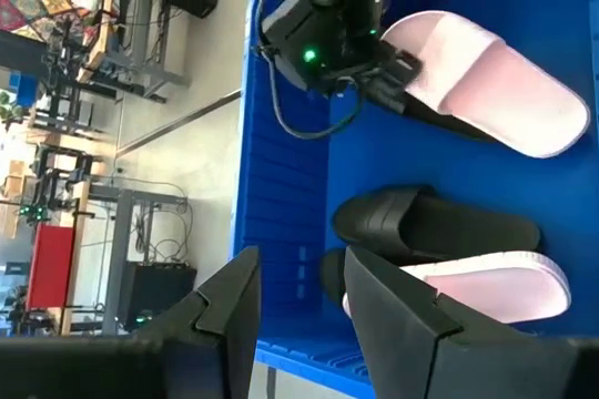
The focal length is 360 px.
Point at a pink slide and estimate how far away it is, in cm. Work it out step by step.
Pixel: (480, 83)
Edge pixels: (393, 24), (572, 143)
Size in pixels = √((572 - 393)² + (143 - 24)²) = 215 px
Real size ≈ 22.9 cm
Depth = focal length × real size / size in pixels = 360 × 22.9 / 215 = 38.3 cm
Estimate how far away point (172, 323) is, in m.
0.061
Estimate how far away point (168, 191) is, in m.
3.180
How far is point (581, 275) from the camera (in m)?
0.381
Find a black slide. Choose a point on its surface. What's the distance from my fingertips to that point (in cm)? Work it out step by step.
Where the fingertips would meet: pixel (311, 265), depth ≈ 11.0 cm
Black slide: pixel (419, 228), depth ≈ 45.8 cm
Forward = object depth - fingertip depth = 45.8 - 11.0 = 34.8 cm
Right of the fingertips ≈ 17.1 cm
Down from the fingertips ≈ 1.5 cm
Total distance = √(forward² + right² + down²) = √(34.8² + 17.1² + 1.5²) = 38.8 cm
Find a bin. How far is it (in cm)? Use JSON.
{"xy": [301, 176], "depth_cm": 60.9}
